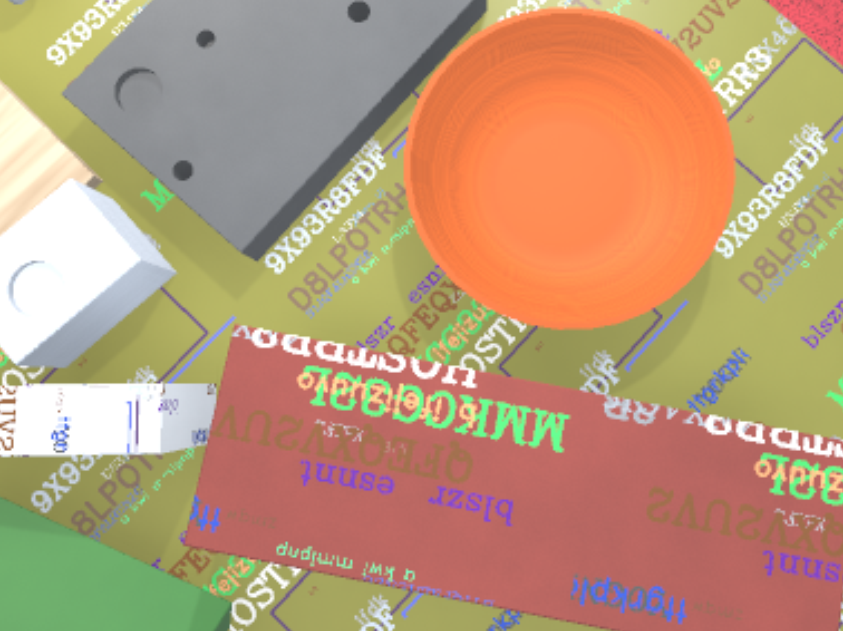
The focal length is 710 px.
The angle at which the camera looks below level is 82°.
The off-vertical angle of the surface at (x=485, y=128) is 57°.
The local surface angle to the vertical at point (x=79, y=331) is 0°.
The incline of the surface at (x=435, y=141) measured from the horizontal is 52°.
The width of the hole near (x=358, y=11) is 0.4 inches.
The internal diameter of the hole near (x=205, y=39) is 0.4 inches.
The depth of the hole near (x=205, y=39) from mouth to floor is 0.4 inches.
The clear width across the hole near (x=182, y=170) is 0.4 inches.
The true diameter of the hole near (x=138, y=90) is 0.9 inches.
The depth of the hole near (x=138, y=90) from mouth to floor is 0.2 inches.
